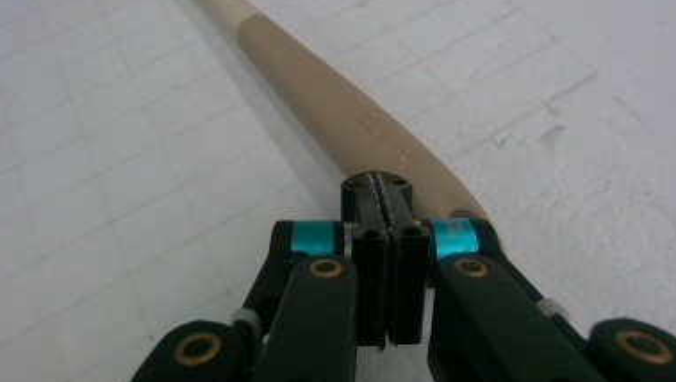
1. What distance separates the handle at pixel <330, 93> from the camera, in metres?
0.115 metres
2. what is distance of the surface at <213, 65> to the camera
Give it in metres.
0.146 metres
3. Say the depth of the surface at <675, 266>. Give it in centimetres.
10.3 centimetres
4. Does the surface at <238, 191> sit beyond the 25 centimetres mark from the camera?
No
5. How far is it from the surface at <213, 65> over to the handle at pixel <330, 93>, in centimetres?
5.8 centimetres
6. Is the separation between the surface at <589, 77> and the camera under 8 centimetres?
No
